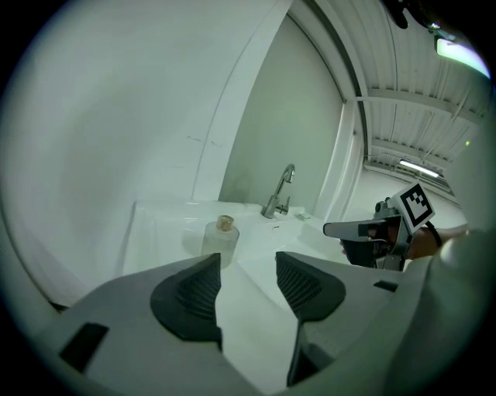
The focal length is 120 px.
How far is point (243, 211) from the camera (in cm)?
49.6
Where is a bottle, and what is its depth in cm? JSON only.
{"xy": [220, 240], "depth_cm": 19.6}
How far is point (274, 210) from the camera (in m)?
0.549
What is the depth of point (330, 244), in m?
0.574
